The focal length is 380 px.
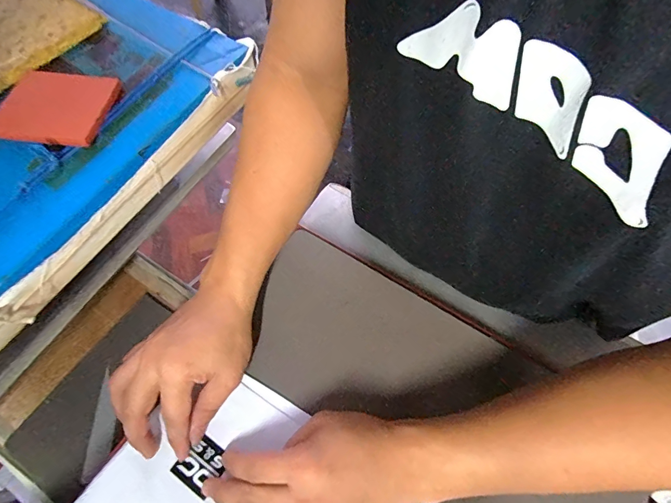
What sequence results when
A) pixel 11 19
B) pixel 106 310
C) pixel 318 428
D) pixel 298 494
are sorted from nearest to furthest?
1. pixel 298 494
2. pixel 318 428
3. pixel 11 19
4. pixel 106 310

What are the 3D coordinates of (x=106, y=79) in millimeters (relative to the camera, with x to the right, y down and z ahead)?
(-209, -156, 340)

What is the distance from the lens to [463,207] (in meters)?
0.275

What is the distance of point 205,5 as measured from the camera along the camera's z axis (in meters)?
2.029

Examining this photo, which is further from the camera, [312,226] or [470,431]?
[312,226]

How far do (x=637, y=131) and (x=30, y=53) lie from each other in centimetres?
47.3

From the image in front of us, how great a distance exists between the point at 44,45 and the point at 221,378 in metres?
0.358

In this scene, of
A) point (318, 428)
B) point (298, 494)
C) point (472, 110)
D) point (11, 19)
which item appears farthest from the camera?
point (11, 19)

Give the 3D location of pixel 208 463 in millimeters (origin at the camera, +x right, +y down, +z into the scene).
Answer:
(-107, 178, 317)

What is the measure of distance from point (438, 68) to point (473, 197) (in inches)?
3.51

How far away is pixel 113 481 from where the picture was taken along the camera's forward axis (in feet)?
0.999

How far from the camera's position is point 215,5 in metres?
2.122

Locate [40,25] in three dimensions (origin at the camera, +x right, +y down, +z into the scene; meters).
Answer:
(-0.292, -0.224, 0.366)

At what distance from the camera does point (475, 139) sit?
0.727 feet

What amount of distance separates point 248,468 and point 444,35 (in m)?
0.307

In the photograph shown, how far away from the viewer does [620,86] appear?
0.159 m

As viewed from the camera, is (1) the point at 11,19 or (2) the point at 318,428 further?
(1) the point at 11,19

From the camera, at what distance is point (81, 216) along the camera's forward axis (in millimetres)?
294

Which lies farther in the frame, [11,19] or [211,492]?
[11,19]

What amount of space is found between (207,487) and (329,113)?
32.1 centimetres

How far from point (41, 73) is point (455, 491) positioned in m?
0.491

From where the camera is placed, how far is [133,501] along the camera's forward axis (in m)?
0.303

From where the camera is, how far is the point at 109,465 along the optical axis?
1.012 feet
